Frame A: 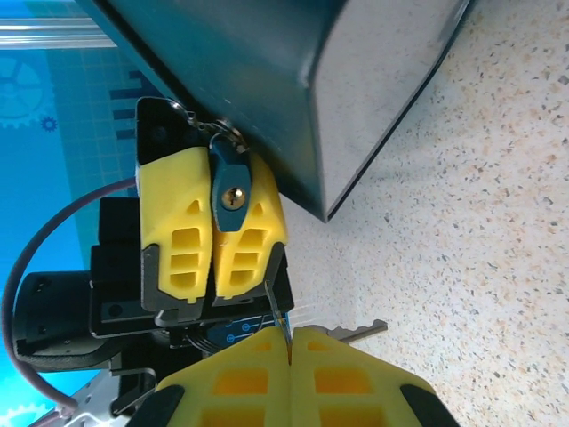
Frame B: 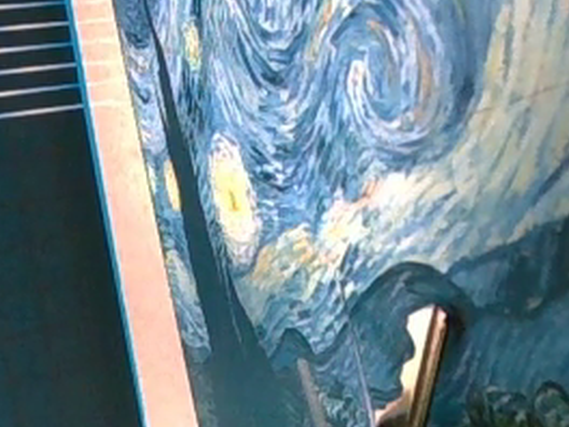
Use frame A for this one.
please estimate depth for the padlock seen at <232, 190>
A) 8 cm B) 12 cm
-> B) 12 cm
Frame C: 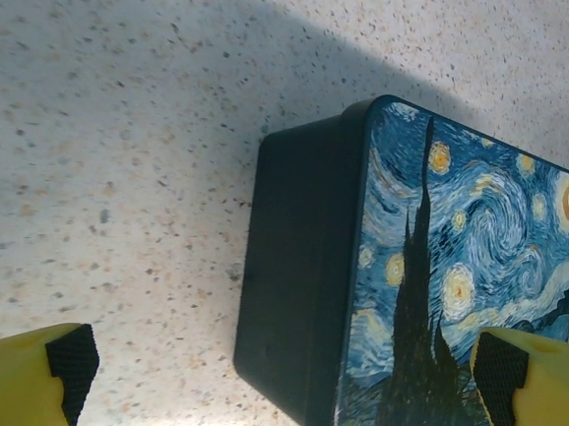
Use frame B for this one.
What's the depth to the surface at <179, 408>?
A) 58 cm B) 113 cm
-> A) 58 cm
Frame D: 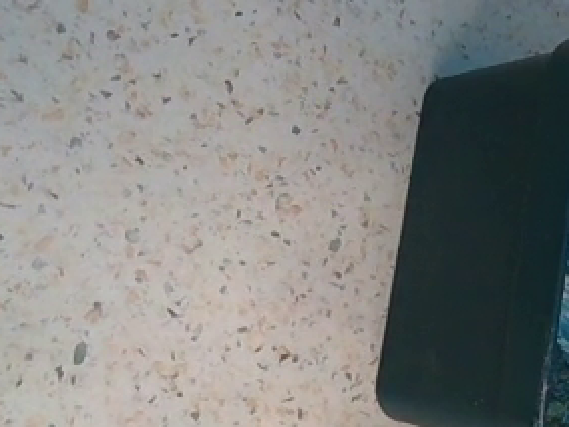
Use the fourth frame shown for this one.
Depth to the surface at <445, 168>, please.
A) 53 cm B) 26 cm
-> B) 26 cm
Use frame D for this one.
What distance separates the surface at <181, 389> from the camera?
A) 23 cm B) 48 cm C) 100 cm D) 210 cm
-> A) 23 cm
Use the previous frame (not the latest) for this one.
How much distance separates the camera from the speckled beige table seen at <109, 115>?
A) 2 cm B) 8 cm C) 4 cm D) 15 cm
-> D) 15 cm
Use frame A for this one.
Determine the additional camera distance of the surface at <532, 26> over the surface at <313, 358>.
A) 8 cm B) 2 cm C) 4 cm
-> A) 8 cm
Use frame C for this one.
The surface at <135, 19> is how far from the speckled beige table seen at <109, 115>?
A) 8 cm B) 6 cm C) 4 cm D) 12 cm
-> C) 4 cm
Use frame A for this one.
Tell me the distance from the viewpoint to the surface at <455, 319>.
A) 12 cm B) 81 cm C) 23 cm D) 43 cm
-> C) 23 cm
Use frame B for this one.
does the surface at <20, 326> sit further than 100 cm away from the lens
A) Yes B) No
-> B) No
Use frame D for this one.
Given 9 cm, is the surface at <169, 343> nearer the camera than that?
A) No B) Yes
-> A) No
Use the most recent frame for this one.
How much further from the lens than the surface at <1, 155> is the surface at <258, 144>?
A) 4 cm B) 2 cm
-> A) 4 cm
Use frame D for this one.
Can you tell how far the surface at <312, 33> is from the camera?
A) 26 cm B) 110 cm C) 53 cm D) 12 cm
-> A) 26 cm
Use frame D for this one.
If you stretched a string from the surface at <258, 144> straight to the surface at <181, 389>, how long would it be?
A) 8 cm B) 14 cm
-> A) 8 cm
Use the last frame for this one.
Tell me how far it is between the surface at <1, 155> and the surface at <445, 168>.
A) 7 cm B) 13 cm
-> B) 13 cm
